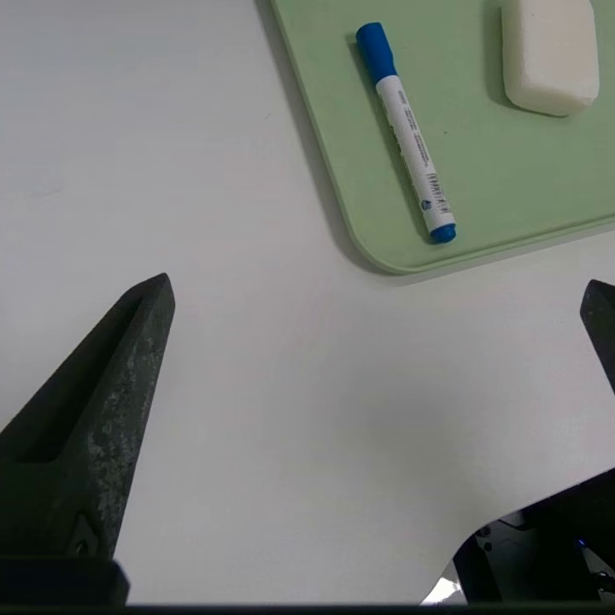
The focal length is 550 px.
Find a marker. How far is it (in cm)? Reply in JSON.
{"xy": [373, 45], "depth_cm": 33.7}
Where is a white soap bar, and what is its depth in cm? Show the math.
Position in the image: (548, 26)
Opposite edges: (503, 58), (597, 58)
Size in the image = 597 - 503 = 94 px
True size ≈ 6.3 cm
Depth = focal length · true size / size in the image = 550 · 6.3 / 94 = 36.9 cm
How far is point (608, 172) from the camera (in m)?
0.38
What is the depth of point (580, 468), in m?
0.32
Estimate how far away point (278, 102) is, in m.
0.33
